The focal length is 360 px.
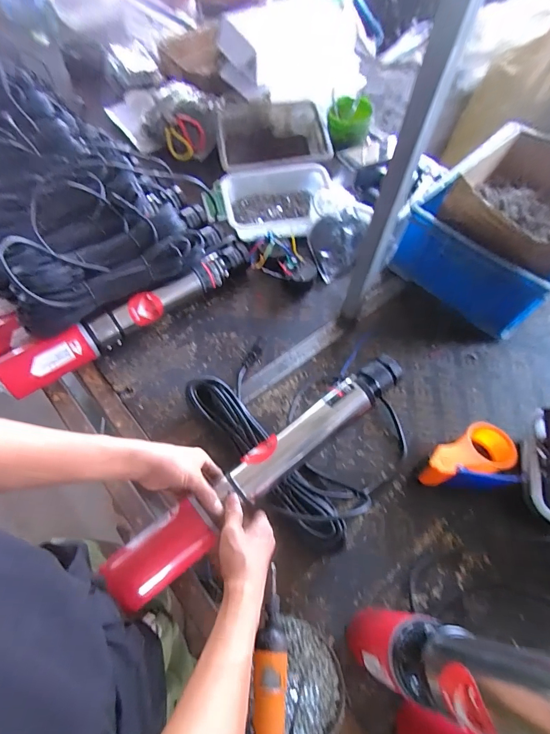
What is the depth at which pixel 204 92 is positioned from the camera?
3.296ft

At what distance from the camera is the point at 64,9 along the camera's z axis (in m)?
1.390

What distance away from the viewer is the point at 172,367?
0.685 m

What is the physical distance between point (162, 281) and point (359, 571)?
0.608m

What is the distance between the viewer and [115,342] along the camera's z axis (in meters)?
0.678

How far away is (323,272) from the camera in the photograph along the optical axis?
0.835m

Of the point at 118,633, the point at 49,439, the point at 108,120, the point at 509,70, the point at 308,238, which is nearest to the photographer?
the point at 118,633

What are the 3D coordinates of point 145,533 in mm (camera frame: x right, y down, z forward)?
(-181, 234, 472)

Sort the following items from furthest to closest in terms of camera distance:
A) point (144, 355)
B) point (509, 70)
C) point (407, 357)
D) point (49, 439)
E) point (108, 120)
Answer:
1. point (509, 70)
2. point (108, 120)
3. point (407, 357)
4. point (144, 355)
5. point (49, 439)

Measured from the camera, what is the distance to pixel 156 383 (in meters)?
0.663

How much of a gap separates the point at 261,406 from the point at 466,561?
0.403 m

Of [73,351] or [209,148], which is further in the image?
[209,148]

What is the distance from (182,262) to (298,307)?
0.253 meters

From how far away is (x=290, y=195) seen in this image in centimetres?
93.6

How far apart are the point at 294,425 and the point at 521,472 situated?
38.0 centimetres

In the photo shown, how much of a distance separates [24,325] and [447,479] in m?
0.740

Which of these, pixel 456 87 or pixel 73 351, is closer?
pixel 73 351

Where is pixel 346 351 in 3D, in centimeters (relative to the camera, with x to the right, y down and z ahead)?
(13.8, -2.4, 74.6)

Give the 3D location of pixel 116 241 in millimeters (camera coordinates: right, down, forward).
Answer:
(-313, -240, 721)

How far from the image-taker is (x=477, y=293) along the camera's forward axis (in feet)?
2.506

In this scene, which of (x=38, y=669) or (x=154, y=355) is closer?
(x=38, y=669)

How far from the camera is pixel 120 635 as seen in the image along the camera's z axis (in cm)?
33.9

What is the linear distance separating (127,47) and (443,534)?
5.025 ft
